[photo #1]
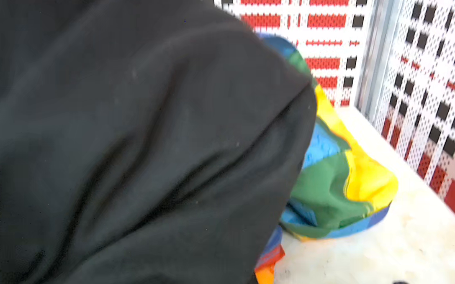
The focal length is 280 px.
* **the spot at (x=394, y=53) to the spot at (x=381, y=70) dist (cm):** 3
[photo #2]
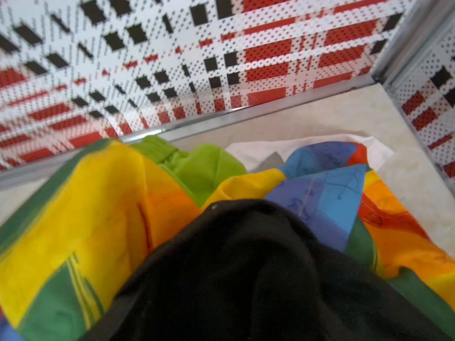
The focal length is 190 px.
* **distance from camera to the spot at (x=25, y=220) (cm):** 11
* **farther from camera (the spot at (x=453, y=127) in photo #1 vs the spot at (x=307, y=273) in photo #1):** spot at (x=453, y=127) in photo #1
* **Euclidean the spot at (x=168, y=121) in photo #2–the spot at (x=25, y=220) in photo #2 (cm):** 28
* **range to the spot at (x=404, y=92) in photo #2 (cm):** 33
